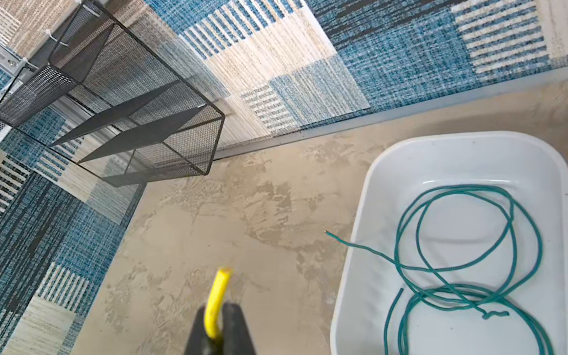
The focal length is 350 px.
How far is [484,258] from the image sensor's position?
38.0 centimetres

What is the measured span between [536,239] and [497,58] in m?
0.22

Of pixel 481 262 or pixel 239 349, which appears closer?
pixel 239 349

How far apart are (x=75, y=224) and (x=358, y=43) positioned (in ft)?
2.39

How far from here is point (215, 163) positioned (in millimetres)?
737

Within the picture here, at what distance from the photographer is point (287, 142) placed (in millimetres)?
657

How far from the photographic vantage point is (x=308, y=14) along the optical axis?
464 millimetres

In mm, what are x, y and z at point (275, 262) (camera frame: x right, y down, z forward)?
(-18, 111, 518)

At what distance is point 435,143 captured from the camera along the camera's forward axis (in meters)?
0.40

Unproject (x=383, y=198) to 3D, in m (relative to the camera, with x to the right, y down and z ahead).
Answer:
(0.108, 0.020, 0.431)

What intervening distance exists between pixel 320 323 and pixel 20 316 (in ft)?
2.13

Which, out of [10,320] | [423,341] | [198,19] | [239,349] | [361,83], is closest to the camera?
[239,349]

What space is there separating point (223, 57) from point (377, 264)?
1.212ft

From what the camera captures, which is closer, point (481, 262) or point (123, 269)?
point (481, 262)

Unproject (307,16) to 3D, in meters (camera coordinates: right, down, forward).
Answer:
(0.031, -0.207, 0.468)

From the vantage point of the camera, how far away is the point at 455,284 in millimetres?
379

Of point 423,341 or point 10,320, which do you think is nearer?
point 423,341

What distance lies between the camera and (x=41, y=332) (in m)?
0.71

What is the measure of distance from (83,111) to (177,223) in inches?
13.74

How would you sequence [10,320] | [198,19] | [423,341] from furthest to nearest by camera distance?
[10,320] → [198,19] → [423,341]

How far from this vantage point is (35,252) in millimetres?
707

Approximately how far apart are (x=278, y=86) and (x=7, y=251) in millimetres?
649

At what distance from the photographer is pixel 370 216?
1.348 ft
